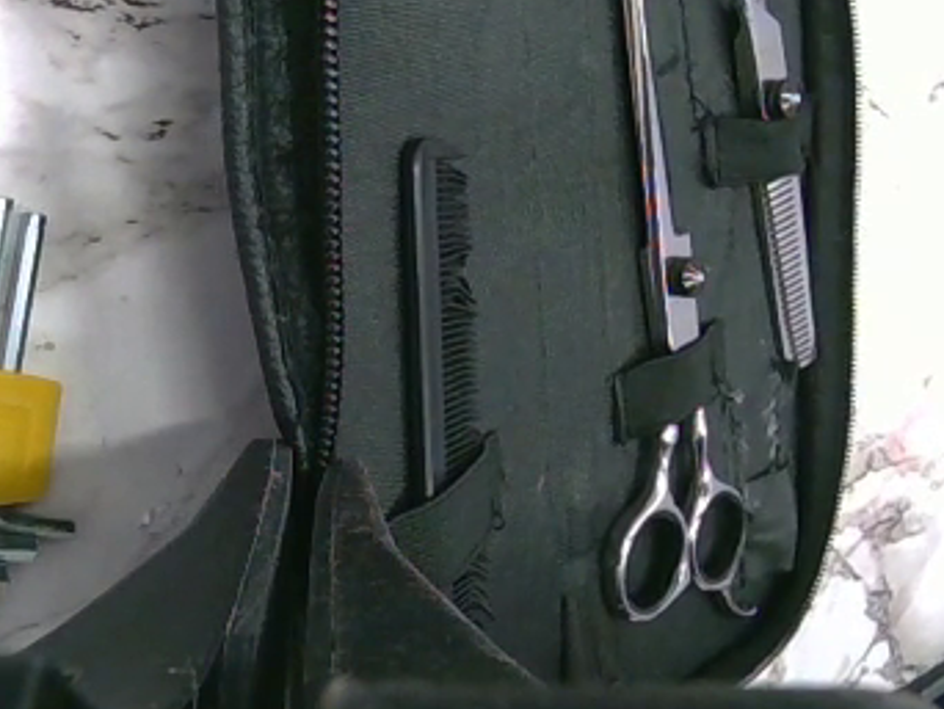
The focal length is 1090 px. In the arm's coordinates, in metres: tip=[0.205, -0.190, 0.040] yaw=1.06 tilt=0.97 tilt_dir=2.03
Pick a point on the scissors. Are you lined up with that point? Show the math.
Scissors: pixel (683, 536)
Going straight down, the gripper lands at: (186, 451)
Gap right in the picture: about 0.121 m
Gap up in the picture: about -0.035 m
Picture right, in the arm's axes = (cos(yaw), sin(yaw)) = (cos(1.06), sin(1.06)) = (0.489, 0.872)
Picture up, in the arm's axes = (-sin(yaw), cos(yaw)) = (-0.872, 0.489)
Move = gap right * picture right + gap up * picture up = 0.121 * (0.489, 0.872) + (-0.035) * (-0.872, 0.489) = (0.090, 0.088) m
New position = tip + move = (0.205, -0.190) + (0.090, 0.088) = (0.295, -0.102) m
Distance to move = sqrt(0.090^2 + 0.088^2) = 0.126 m
Lined up (within 0.02 m)? 0.126 >= 0.02, so no
